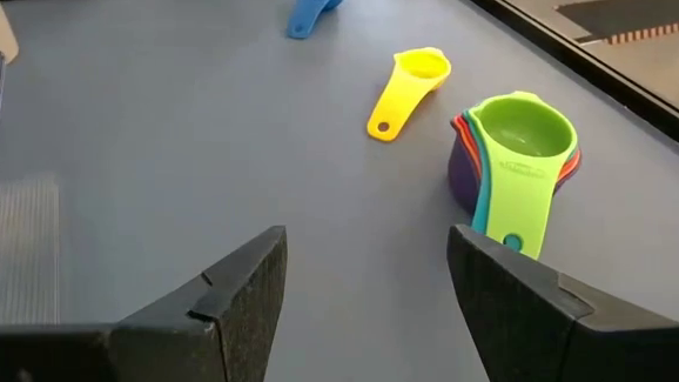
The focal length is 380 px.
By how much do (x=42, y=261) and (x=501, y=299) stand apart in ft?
1.004

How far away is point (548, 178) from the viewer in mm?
242

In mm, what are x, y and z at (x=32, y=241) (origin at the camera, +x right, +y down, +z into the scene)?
(-223, 37, 276)

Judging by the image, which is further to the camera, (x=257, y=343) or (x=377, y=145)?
(x=377, y=145)

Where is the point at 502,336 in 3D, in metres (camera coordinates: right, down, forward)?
(0.034, 0.031, 0.081)

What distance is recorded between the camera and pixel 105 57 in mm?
429

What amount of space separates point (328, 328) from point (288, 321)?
0.086 ft

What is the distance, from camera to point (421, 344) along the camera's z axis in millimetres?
241

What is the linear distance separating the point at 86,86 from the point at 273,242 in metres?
0.409

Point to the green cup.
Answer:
(517, 148)

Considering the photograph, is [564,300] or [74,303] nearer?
[564,300]

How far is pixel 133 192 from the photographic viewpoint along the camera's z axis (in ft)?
1.011

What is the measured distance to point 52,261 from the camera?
0.267m

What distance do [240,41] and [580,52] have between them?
15.83 inches

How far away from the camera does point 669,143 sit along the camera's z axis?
36.8 centimetres

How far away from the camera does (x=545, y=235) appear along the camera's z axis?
296mm

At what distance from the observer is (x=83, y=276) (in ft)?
0.855
